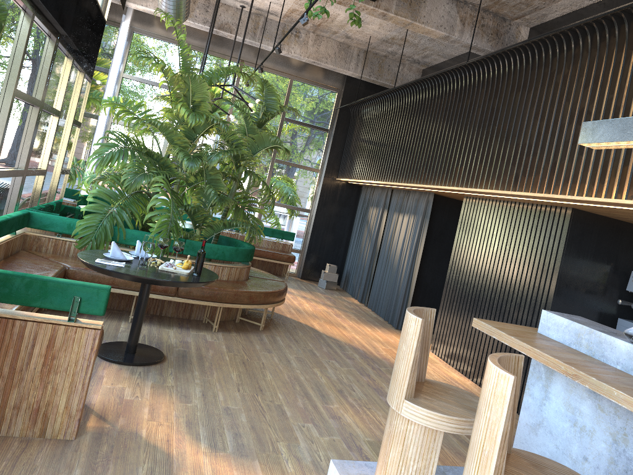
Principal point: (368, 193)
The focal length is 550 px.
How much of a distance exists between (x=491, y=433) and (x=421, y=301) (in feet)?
20.0

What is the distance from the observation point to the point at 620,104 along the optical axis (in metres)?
4.22

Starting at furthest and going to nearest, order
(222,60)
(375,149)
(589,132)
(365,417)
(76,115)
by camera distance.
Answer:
(222,60) > (375,149) > (76,115) > (365,417) > (589,132)

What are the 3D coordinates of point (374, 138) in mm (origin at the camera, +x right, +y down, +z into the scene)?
(100, -931, 9234)

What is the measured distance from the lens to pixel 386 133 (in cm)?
875

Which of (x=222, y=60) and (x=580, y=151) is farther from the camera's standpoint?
(x=222, y=60)

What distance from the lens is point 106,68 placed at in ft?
20.8

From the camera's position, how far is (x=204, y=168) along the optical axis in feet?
20.8

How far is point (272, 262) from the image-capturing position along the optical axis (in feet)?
34.2

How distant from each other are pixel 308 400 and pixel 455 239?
3.27 metres

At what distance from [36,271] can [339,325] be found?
3.80 metres

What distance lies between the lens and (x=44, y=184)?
5529mm

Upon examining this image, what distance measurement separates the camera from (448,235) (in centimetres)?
814

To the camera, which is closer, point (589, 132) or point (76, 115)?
point (589, 132)

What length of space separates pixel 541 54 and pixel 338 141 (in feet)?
19.3

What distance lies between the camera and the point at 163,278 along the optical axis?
4.09m

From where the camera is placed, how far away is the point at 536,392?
3464mm

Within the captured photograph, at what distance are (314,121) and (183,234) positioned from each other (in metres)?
5.04

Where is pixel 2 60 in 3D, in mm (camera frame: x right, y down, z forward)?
(-2846, -1035, 4264)

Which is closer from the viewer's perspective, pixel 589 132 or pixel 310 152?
pixel 589 132

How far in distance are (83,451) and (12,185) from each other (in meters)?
3.42

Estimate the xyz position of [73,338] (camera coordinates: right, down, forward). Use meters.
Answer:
(-1.60, 0.78, 2.98)

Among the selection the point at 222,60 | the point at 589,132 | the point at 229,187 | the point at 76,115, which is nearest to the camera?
the point at 589,132
